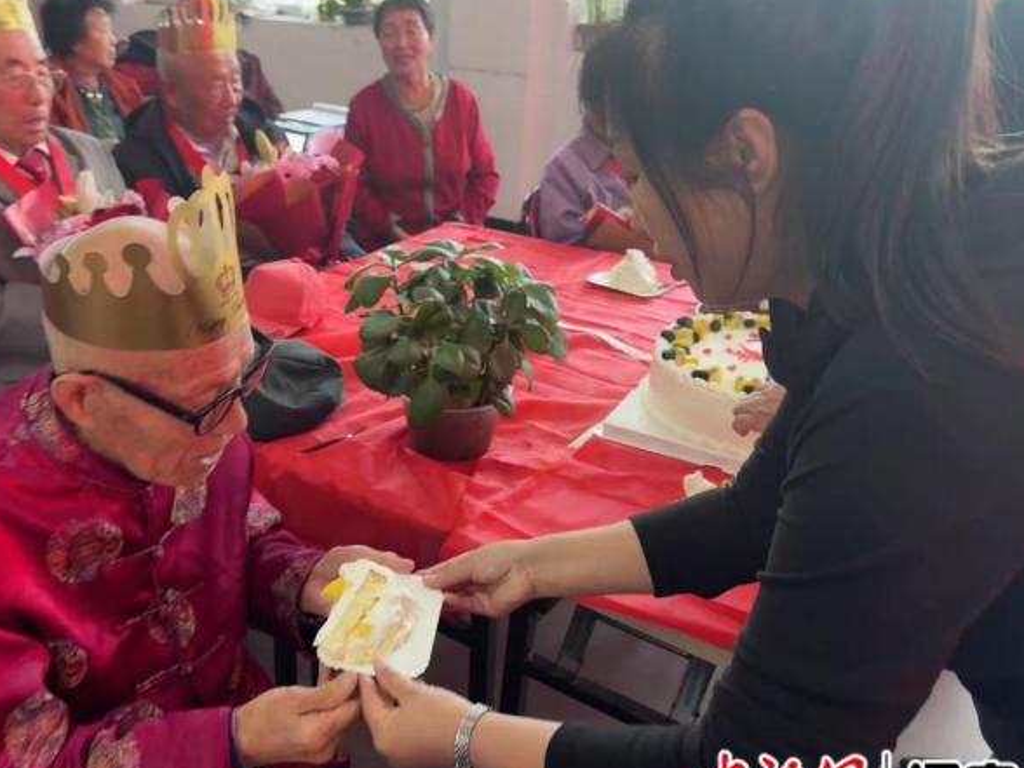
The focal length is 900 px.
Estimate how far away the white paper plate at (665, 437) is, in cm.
170.2
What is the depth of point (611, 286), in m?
2.56
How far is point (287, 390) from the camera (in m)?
1.79
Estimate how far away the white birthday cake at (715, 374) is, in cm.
174.1
